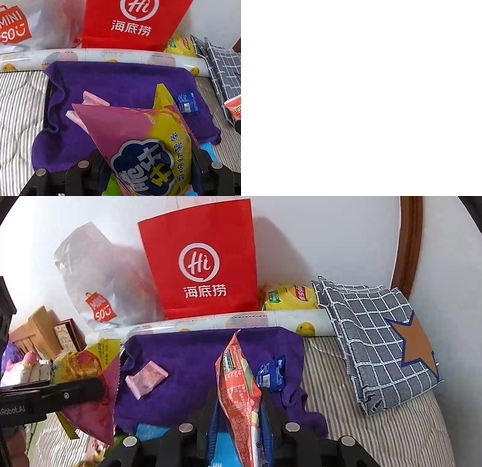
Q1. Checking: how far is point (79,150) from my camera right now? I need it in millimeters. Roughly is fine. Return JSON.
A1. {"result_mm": 230}

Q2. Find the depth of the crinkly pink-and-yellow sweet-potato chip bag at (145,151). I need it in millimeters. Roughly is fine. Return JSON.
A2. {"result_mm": 76}

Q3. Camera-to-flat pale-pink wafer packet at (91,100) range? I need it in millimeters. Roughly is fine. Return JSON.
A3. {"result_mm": 266}

